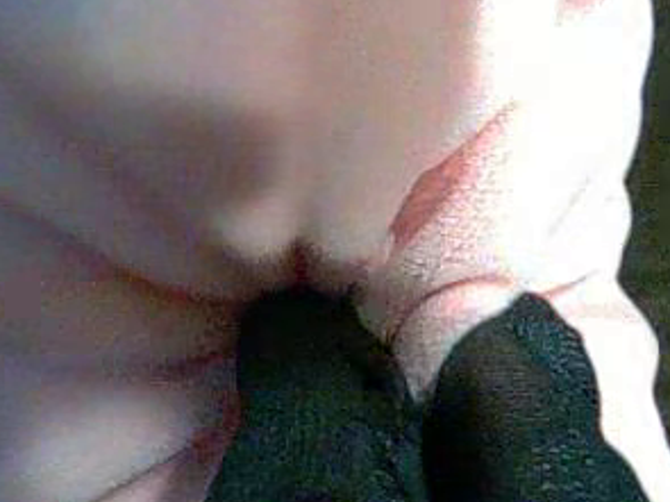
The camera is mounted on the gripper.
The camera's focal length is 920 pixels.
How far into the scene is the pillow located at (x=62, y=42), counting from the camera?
Roughly 0.067 metres from the viewpoint.

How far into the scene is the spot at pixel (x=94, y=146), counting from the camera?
Roughly 0.074 metres from the viewpoint.

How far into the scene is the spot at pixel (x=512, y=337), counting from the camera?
Roughly 0.076 metres from the viewpoint.

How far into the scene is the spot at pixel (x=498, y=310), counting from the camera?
Roughly 0.080 metres from the viewpoint.

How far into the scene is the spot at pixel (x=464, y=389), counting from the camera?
Roughly 0.074 metres from the viewpoint.

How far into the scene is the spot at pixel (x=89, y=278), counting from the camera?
Roughly 0.086 metres from the viewpoint.

